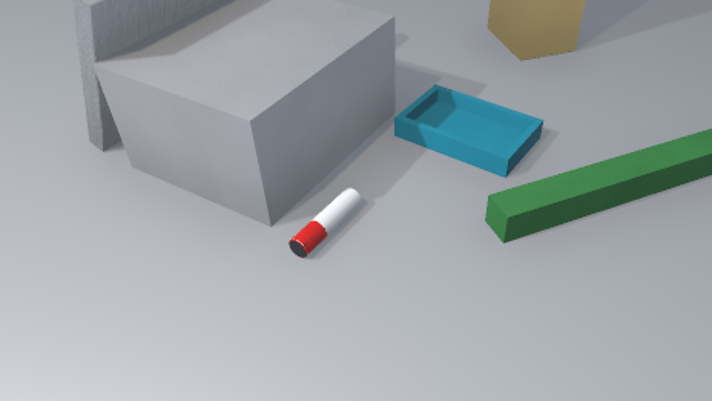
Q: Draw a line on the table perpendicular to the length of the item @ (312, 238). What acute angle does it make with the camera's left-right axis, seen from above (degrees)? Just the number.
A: 37
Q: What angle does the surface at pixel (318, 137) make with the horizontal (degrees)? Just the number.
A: 90
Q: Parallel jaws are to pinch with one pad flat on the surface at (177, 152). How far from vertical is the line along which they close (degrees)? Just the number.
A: 90
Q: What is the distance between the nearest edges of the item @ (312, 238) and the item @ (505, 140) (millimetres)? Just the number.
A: 60
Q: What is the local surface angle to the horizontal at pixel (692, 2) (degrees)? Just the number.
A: 0
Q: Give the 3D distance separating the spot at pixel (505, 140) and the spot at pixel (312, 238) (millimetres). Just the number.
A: 130
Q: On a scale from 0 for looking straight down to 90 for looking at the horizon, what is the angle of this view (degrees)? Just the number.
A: 50
